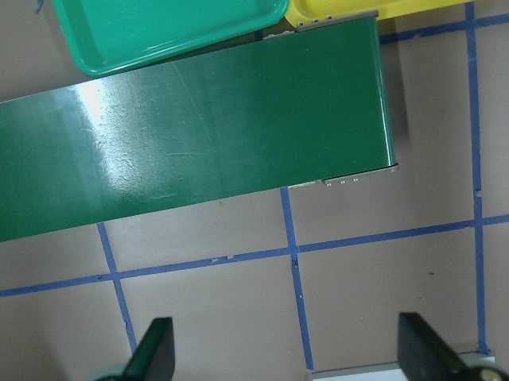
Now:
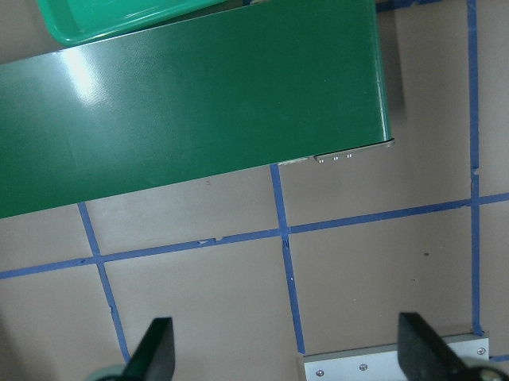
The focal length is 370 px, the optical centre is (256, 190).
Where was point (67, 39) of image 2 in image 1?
[92, 70]
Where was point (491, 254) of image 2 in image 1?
[495, 273]
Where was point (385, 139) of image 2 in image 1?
[389, 164]
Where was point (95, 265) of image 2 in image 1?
[111, 281]
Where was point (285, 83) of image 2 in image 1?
[294, 112]
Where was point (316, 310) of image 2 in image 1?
[325, 327]
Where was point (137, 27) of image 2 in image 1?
[155, 60]
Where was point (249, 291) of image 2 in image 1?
[259, 308]
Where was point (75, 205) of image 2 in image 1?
[94, 225]
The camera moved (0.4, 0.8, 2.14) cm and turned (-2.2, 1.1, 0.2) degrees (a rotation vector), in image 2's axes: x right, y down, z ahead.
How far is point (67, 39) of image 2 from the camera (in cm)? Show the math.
Same point in image 1: (92, 70)
Lens distortion: small
With the camera's turn undone = (92, 70) rotated by (2.2, -1.1, -0.2) degrees = (81, 54)
Disparity in y = 54 - 39 = 15 px
Pixels from centre = 54 - 190 = -136 px
Depth = (focal length * move down - pixels from centre * move ahead) / disparity = (370 * 0.8 - (-136) * 2.14) / 15 = (296 - (-291.04)) / 15 = 587.04 / 15 = 39.1 cm
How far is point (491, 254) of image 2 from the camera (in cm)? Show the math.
Same point in image 1: (495, 273)
Lens distortion: small
With the camera's turn undone = (495, 273) rotated by (2.2, -1.1, -0.2) degrees = (484, 256)
Disparity in x = 484 - 491 = -7 px, too small to triangulate
Depth by eye ~ 47.3 cm
